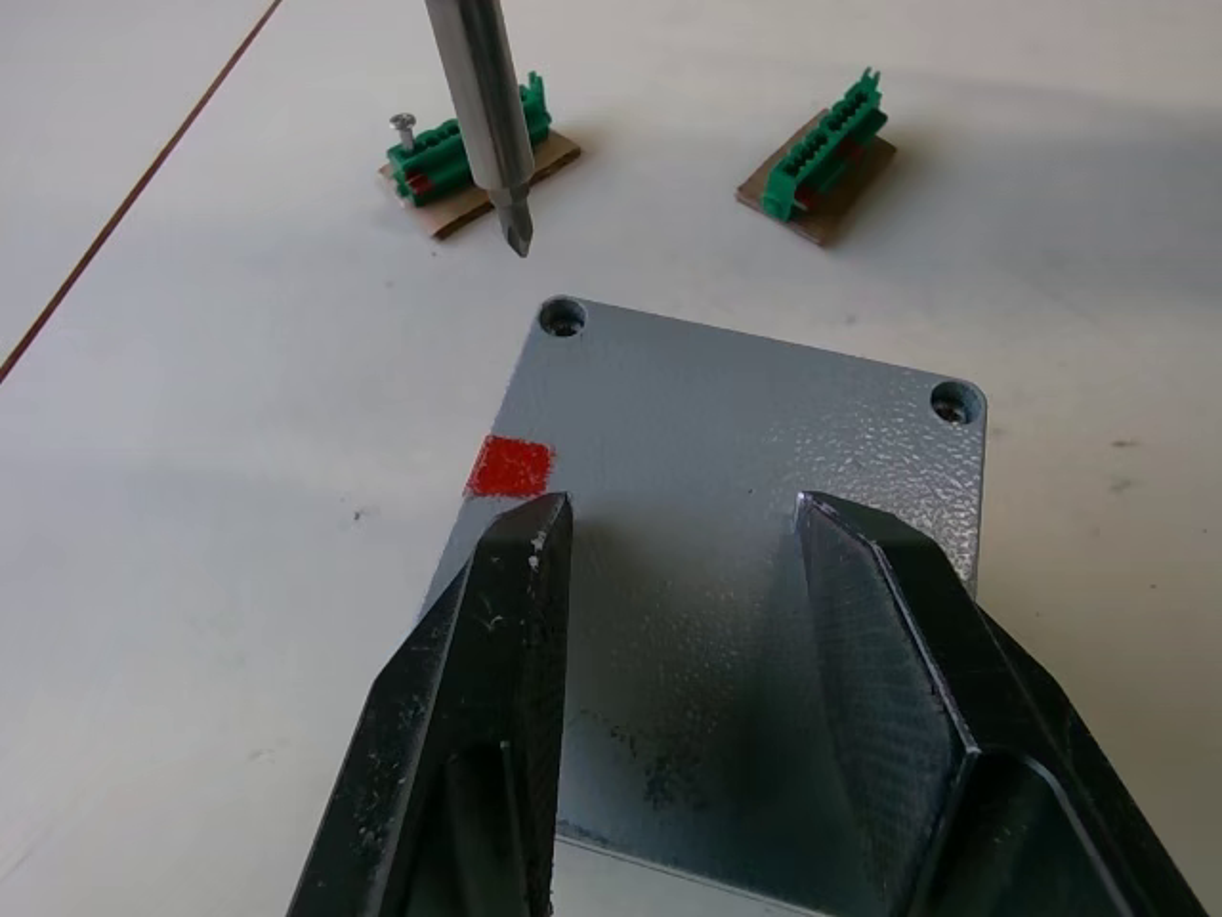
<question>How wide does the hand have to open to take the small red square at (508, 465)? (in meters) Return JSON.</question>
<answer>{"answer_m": 0.011}</answer>
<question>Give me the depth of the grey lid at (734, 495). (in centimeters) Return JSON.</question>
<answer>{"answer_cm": 10.4}</answer>
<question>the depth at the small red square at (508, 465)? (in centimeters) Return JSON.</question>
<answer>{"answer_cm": 10.7}</answer>
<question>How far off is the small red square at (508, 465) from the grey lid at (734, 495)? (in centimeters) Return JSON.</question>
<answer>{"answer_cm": 3.2}</answer>
